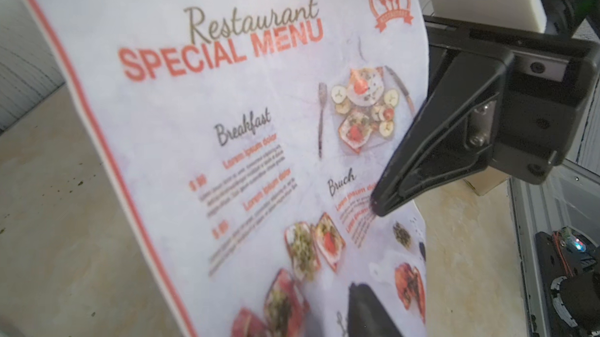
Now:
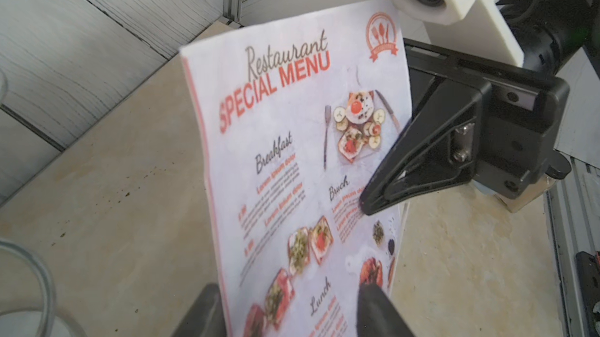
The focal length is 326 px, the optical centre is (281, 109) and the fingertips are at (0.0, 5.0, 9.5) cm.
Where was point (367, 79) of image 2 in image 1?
[373, 53]
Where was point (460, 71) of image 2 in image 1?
[475, 42]
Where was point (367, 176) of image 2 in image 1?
[378, 170]
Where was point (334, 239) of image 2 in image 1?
[346, 242]
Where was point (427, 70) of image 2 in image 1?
[437, 43]
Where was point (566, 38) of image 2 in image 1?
[576, 6]
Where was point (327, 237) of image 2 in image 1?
[337, 239]
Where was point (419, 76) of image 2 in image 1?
[432, 49]
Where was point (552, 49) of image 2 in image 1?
[565, 16]
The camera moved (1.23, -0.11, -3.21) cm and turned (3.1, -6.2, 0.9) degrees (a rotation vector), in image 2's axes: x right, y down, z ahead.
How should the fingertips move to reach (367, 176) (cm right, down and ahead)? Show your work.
Same point in image 1: (378, 170)
Lens distortion: small
With the camera's turn undone = (378, 170) rotated by (-3.1, 6.2, -0.9) degrees = (420, 189)
Disparity in x = 420 - 367 = 53 px
Pixels from centre = 420 - 281 = 139 px
Depth = (focal length * move right - pixels from centre * move ahead) / disparity = (326 * 1.23 - 139 * (-3.21)) / 53 = (400.98 - (-446.19)) / 53 = 847.17 / 53 = 16.0 cm
Right of the camera: about 4.2 cm
Down from the camera: about 3.1 cm
From the fingertips = (right, down, depth) - fingertips = (4.2, 3.1, 16.0) - (0.0, 5.0, 9.5) = (4.2, -1.9, 6.5) cm
Between the fingers? no
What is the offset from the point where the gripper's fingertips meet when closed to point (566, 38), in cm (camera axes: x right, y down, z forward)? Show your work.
Same point in image 1: (576, 6)
Lens distortion: small
With the camera's turn undone = (576, 6) rotated by (-3.1, 6.2, -0.9) degrees = (640, 9)
Disparity in x = 640 - 566 = 74 px
Pixels from centre = 640 - 281 = 359 px
Depth = (focal length * move right - pixels from centre * move ahead) / disparity = (326 * 1.23 - 359 * (-3.21)) / 74 = (400.98 - (-1152.39)) / 74 = 1553.37 / 74 = 21.0 cm
Right of the camera: about 18.4 cm
Down from the camera: about -4.4 cm
From the fingertips = (right, down, depth) - fingertips = (18.4, -4.4, 21.0) - (0.0, 5.0, 9.5) = (18.4, -9.4, 11.5) cm
Between the fingers? no
